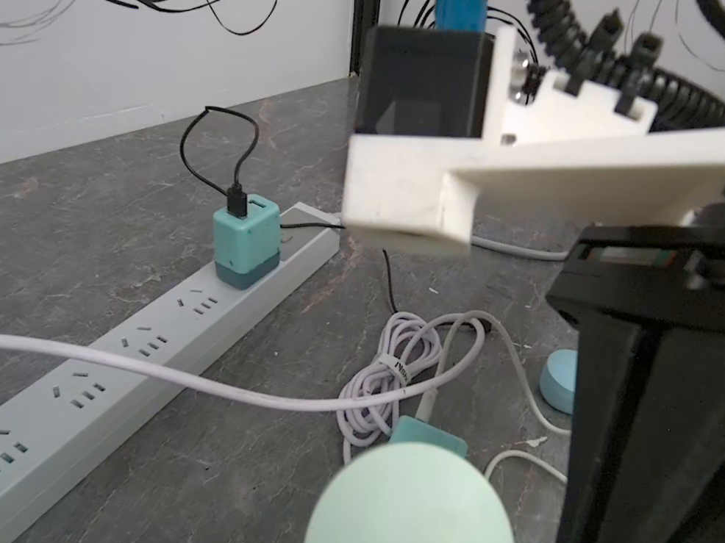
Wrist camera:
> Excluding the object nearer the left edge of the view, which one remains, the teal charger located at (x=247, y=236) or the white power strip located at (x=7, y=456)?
The teal charger.
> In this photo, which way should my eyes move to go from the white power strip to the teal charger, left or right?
Right.
